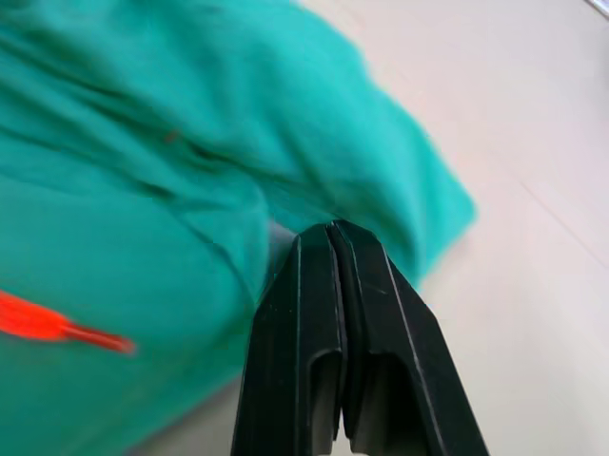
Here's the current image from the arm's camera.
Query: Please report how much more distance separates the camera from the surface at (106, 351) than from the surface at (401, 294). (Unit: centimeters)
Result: 2.0cm
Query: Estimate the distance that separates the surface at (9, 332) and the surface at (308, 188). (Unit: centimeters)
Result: 7.9cm
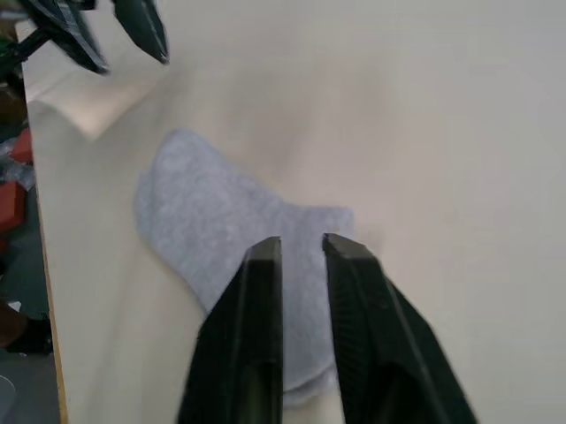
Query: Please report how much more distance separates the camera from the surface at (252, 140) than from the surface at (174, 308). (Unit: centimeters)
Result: 6.7cm
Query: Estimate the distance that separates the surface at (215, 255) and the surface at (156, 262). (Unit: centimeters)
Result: 3.8cm
